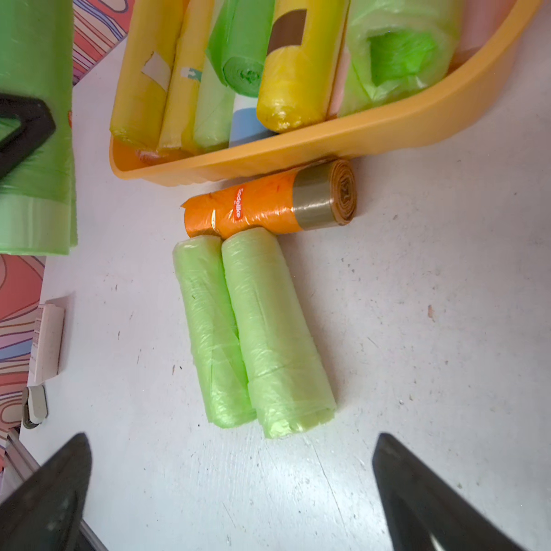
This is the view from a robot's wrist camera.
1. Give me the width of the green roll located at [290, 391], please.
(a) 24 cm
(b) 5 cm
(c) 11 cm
b
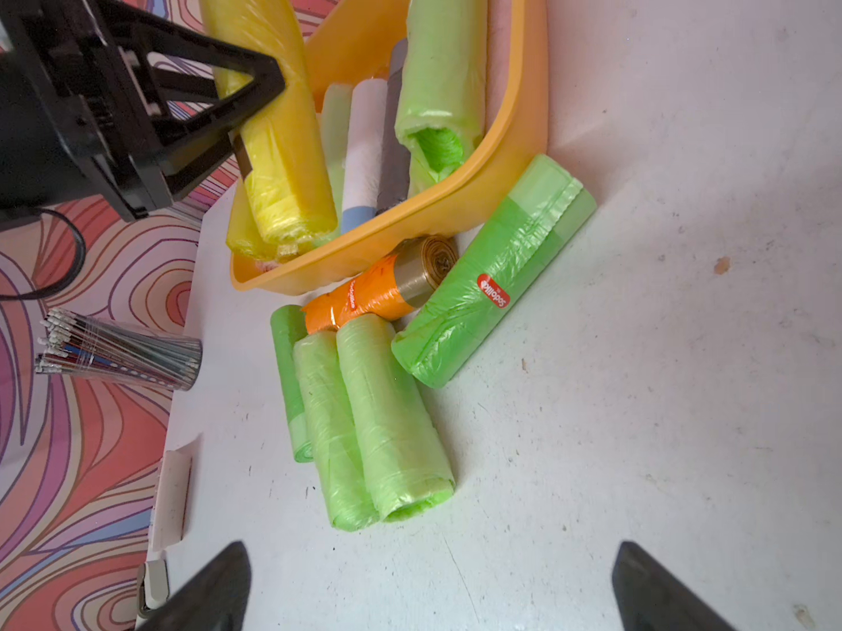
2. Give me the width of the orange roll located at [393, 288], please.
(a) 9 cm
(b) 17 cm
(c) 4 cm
c
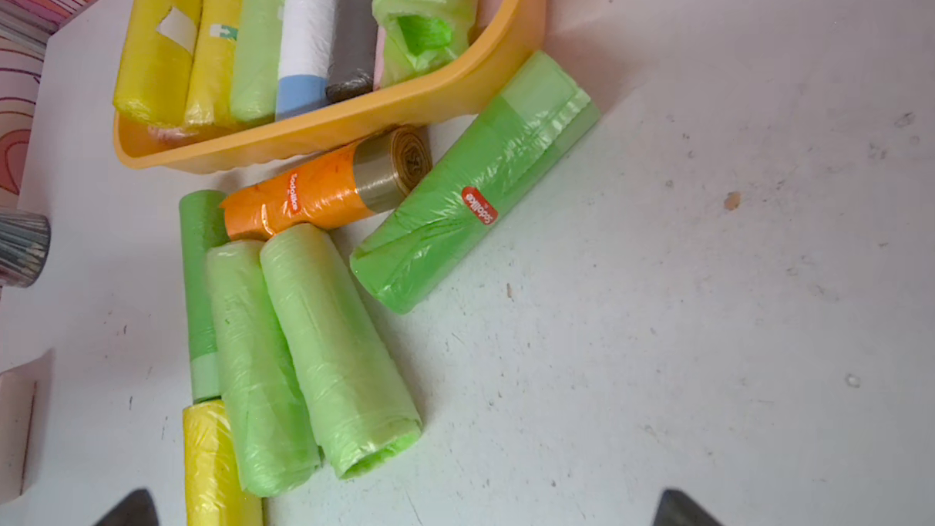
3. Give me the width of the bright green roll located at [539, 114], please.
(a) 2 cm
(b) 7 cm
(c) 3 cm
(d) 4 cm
d
